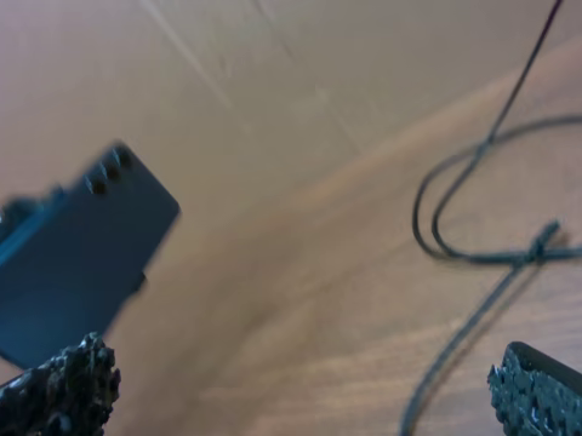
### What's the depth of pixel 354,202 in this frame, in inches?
20 in

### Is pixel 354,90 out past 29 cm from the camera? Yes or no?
yes

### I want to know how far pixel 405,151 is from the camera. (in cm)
53 cm

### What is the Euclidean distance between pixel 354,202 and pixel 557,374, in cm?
44 cm

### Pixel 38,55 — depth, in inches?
26 in

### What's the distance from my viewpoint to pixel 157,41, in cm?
60 cm

